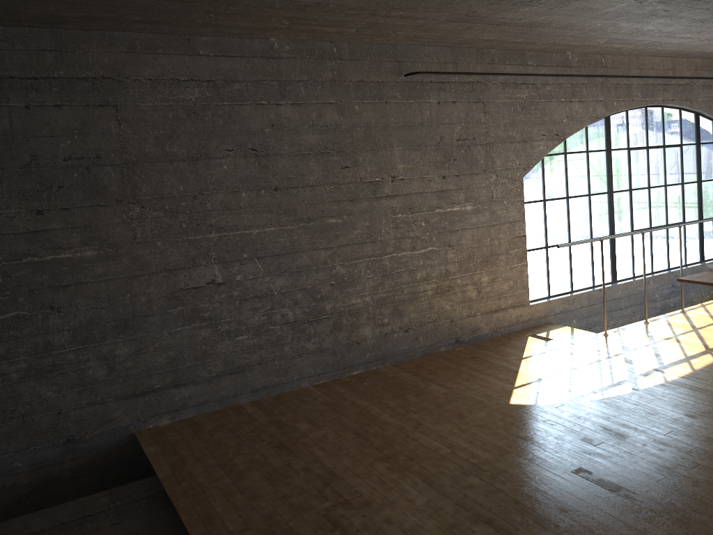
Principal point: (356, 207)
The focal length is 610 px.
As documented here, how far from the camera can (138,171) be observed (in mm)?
3888

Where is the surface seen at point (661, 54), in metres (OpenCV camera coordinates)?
(3.15, -1.58, 6.35)

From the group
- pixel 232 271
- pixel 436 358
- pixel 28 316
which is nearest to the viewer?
pixel 28 316

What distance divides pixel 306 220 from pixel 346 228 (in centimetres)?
34

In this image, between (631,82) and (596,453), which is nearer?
(596,453)

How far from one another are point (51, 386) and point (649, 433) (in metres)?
3.45

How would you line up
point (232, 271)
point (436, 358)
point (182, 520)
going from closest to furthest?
point (182, 520)
point (232, 271)
point (436, 358)

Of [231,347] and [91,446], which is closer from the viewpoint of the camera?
[91,446]

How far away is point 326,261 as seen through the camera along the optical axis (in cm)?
457

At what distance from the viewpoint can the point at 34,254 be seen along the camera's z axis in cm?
361

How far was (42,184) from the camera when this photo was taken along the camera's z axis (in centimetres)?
362

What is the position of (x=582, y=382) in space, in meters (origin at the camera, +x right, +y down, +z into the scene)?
(1.55, 1.20, 4.22)

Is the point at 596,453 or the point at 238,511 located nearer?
the point at 238,511

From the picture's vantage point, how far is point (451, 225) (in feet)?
16.9

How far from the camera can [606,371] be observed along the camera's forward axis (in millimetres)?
4381

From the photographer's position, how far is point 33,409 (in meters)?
3.62

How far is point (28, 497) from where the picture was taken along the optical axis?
362 cm

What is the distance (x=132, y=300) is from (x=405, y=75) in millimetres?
2619

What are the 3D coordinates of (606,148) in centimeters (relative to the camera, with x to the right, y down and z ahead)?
(252, -59, 619)

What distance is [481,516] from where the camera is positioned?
271cm

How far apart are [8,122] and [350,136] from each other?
7.39 ft

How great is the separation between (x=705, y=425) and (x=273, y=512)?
241 centimetres

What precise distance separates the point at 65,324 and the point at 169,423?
3.07 ft
